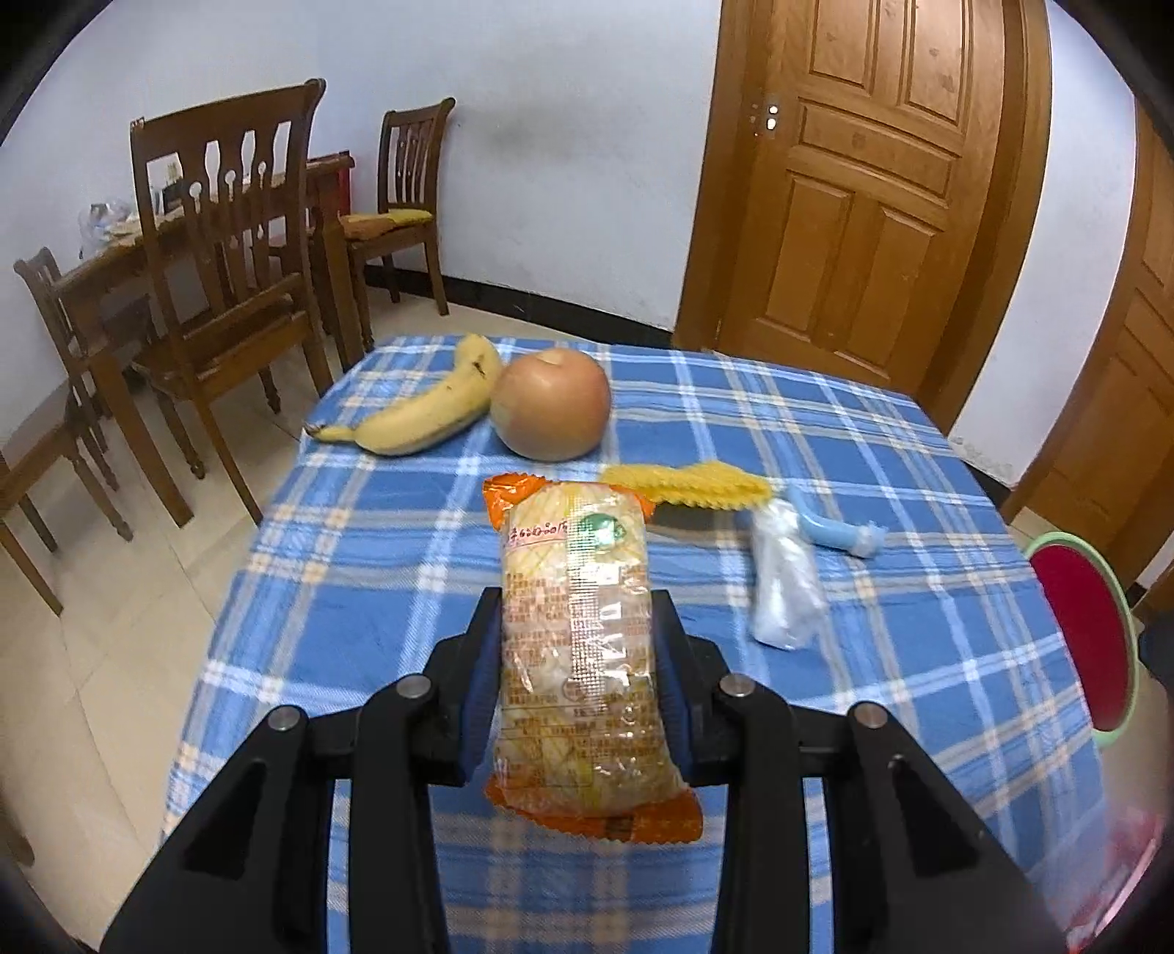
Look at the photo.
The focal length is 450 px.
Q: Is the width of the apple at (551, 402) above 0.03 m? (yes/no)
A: yes
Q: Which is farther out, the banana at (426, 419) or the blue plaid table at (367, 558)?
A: The banana, I'd say.
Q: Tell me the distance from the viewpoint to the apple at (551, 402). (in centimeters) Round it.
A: 23 cm or so.
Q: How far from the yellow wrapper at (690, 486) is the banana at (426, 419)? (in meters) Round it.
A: About 0.16 m, straight-line.
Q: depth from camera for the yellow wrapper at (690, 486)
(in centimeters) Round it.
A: Roughly 21 cm from the viewpoint.
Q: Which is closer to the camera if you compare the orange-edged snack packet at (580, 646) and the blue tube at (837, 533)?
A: The orange-edged snack packet.
